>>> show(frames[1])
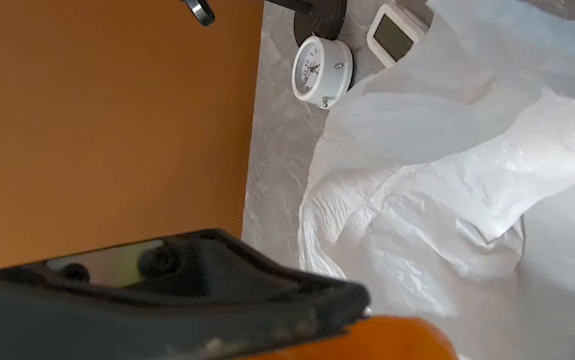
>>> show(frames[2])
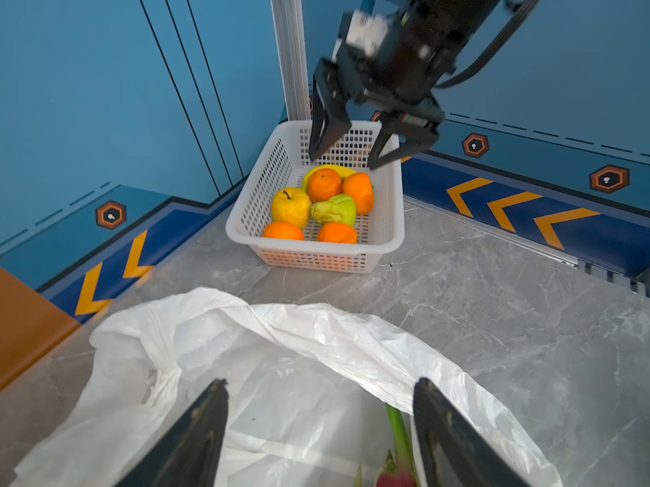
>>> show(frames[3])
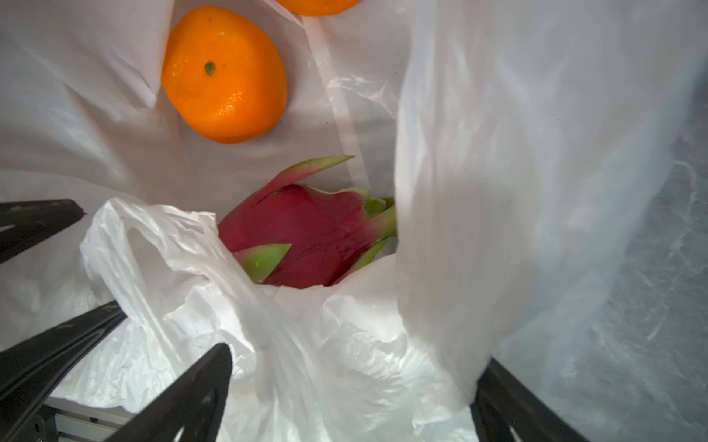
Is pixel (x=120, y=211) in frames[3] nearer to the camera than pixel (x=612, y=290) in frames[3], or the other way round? Pixel (x=120, y=211) in frames[3].
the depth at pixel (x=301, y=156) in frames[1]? 67 centimeters.
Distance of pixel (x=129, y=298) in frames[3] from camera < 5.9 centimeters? No.
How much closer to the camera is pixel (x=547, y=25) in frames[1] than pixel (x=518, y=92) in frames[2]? 28 centimeters.
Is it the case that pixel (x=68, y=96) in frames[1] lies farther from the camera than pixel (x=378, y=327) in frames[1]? Yes.
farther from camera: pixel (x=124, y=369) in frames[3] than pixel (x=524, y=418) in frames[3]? Yes.
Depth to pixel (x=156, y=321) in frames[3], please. 11 centimeters.
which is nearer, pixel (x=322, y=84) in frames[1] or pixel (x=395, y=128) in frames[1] Pixel (x=395, y=128) in frames[1].
